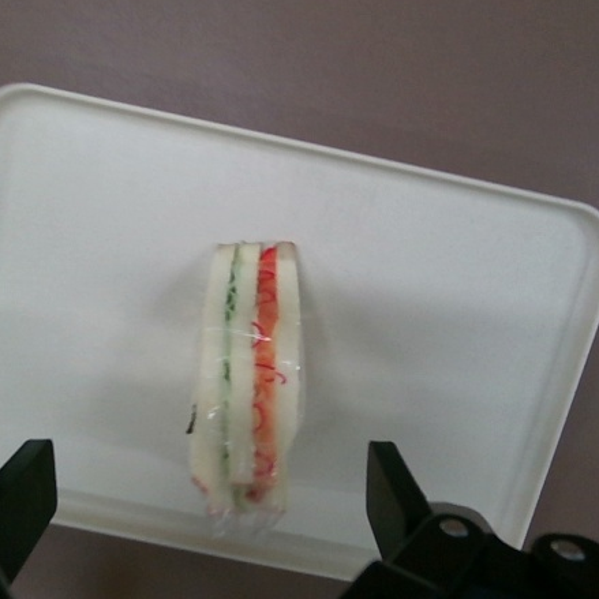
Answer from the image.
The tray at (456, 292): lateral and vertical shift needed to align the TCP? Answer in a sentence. Before approaching the tray at (456, 292), the arm must first move 132 mm to the right and 19 mm up.
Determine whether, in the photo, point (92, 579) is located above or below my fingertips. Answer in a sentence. Point (92, 579) appears below the fingertips in the photo.
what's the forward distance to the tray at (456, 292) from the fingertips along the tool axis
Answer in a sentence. The fingertips would draw level with the tray at (456, 292) after a forward move of 154 mm.
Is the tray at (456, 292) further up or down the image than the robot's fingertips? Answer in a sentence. The tray at (456, 292) is further up in the image.
